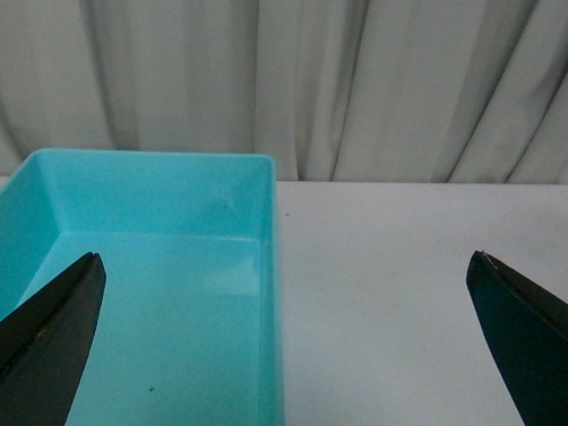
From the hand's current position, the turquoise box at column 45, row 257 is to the left.
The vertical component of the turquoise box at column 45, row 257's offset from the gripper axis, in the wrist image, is 0.250 m down.
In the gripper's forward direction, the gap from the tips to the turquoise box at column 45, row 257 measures 0.277 m.
